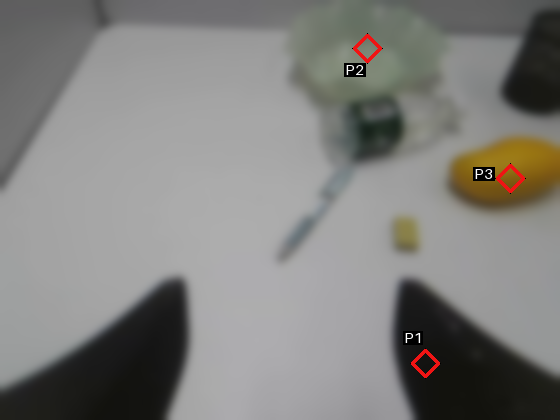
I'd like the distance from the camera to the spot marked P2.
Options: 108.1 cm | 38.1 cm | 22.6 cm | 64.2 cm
64.2 cm
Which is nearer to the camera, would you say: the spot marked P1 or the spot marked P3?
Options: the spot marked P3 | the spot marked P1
the spot marked P1
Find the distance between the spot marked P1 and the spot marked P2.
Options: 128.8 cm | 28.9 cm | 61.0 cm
61.0 cm
